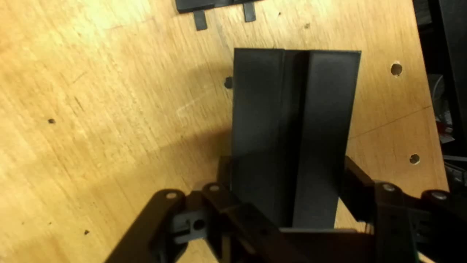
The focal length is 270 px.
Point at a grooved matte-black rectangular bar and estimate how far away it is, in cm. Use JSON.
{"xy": [333, 67], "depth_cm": 13.2}
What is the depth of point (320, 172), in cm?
14.8
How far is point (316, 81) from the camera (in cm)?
13.3
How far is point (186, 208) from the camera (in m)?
0.113
